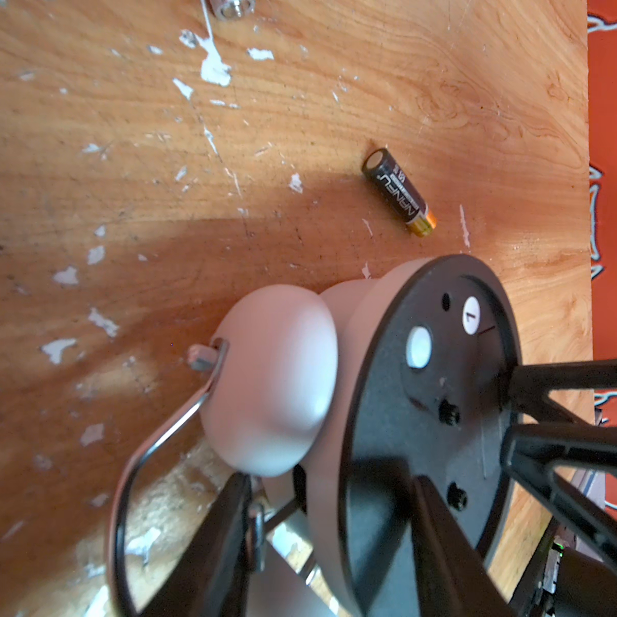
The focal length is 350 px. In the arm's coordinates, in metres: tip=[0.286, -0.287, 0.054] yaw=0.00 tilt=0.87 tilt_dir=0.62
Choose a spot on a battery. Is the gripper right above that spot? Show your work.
Battery: pixel (381, 168)
Spot straight below the gripper: (341, 494)
Error right in the image ≈ 0.052 m
Error up in the image ≈ 0.102 m
Image right, in the arm's axes = (cos(yaw), sin(yaw)) = (cos(0.00), sin(0.00)) = (1.000, 0.000)
Image up, in the arm's axes = (-sin(yaw), cos(yaw)) = (0.000, 1.000)
Move = error right · image right + error up · image up = 0.052 · (1.000, 0.000) + 0.102 · (0.000, 1.000) = (0.052, 0.102) m
Goal = tip + move = (0.286, -0.287) + (0.052, 0.102) = (0.338, -0.185) m
Length of the move = √(0.052² + 0.102²) = 0.114 m
Lined up (within 0.02 m)? 0.114 ≥ 0.02, so no
